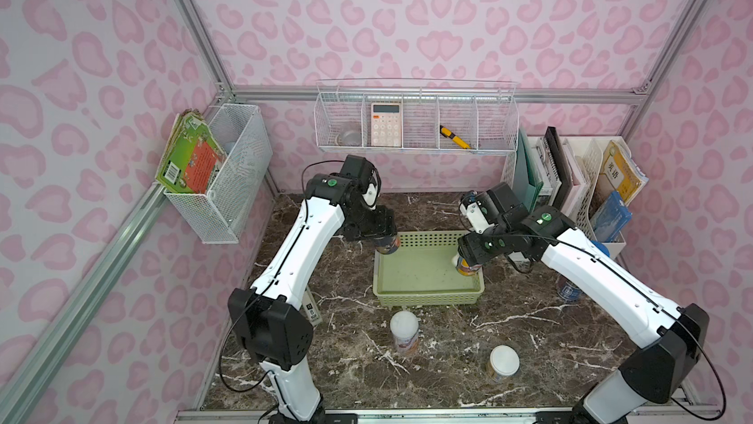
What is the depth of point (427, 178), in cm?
123.8
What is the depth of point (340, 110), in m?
0.987
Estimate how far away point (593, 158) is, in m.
0.995
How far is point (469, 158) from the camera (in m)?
1.176
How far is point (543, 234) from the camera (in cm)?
51.8
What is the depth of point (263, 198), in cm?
121.9
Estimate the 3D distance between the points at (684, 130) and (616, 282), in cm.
65.8
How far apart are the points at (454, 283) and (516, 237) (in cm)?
47.9
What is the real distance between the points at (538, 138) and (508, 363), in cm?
62.8
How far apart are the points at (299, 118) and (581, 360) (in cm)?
105.4
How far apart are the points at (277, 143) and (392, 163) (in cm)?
38.9
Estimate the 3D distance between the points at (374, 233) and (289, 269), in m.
0.260
